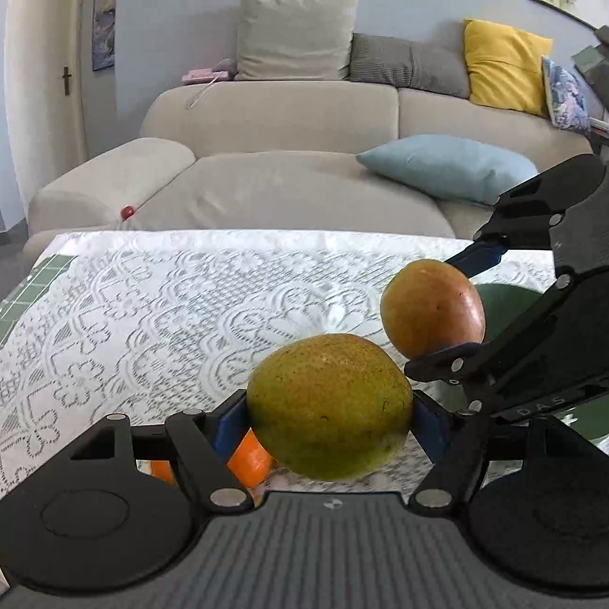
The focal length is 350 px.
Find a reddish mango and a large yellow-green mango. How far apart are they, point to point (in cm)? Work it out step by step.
Reddish mango: at (433, 316), depth: about 17.7 cm
Large yellow-green mango: at (330, 405), depth: about 11.3 cm
Difference across the image: about 6.0 cm
Depth difference = 17.7 - 11.3 = 6.4 cm
Total distance = sqrt(difference across the image^2 + depth difference^2) = sqrt(6.0^2 + 6.4^2) = 8.8 cm
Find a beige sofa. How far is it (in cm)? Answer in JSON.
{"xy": [283, 178], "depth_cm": 79.2}
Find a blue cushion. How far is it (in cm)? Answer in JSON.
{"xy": [448, 167], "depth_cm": 73.0}
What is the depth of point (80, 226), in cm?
64.1
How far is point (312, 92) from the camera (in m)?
1.089
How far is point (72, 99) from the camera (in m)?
1.774
